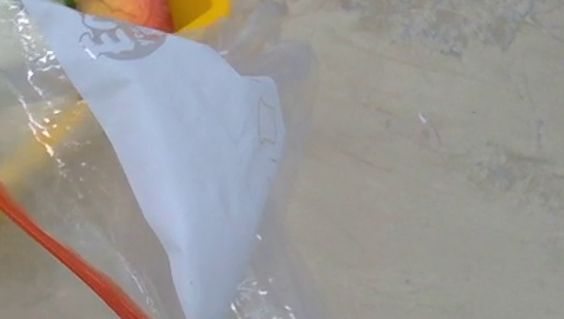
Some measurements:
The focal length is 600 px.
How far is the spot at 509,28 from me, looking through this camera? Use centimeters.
It's 50.6 centimeters away.
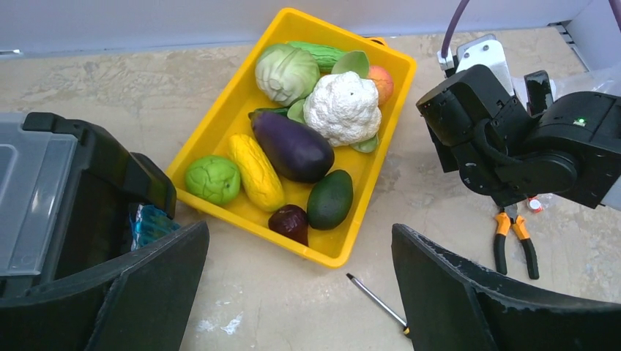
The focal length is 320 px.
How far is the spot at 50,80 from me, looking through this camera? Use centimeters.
It's 48.6 centimeters away.
